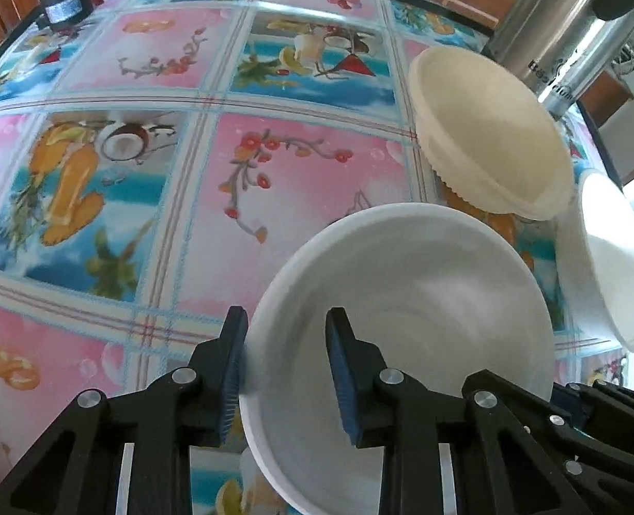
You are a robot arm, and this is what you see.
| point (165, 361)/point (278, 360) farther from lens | point (165, 361) |
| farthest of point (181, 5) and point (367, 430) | point (181, 5) |
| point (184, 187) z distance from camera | 16.1 cm |
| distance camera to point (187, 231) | 15.3 cm |
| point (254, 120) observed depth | 18.4 cm |
